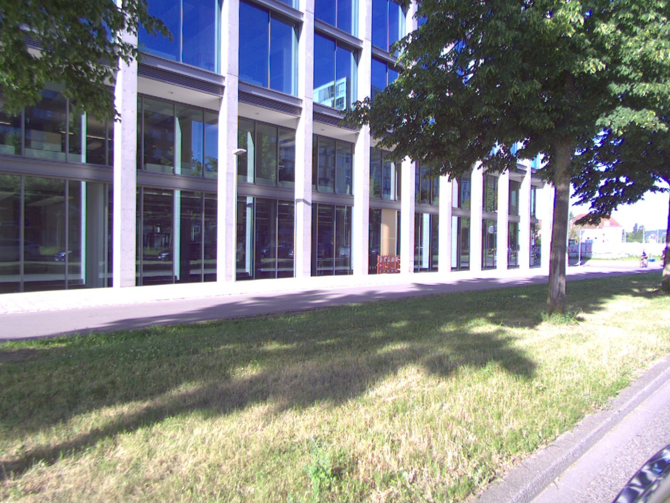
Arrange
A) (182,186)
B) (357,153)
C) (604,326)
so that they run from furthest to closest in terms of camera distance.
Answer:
1. (357,153)
2. (182,186)
3. (604,326)

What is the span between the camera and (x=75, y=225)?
46.0 ft

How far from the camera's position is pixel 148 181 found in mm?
15530

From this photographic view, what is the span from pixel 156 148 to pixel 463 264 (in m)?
21.5

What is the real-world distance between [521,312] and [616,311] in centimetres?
196

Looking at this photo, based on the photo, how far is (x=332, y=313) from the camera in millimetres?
9937

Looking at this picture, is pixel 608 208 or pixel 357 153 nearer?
pixel 608 208

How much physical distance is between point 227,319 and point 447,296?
6.98 metres

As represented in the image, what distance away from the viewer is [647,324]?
8.55 m

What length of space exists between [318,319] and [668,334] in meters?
5.71

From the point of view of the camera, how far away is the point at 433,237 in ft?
105

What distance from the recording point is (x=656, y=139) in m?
14.6

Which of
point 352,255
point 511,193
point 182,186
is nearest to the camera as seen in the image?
point 182,186

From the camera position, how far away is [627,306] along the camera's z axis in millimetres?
11274

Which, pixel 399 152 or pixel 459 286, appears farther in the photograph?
pixel 459 286

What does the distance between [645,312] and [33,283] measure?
1615 cm

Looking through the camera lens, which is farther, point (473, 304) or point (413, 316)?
point (473, 304)

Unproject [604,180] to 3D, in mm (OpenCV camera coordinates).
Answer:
(9951, -2562, 17688)

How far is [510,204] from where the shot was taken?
36766 mm

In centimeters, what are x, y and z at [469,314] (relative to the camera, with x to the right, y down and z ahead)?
(280, 127, 978)

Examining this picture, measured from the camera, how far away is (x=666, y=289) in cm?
1623

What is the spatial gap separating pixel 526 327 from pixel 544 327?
52 cm

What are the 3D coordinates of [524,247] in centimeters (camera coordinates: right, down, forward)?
(1399, -28, 3497)
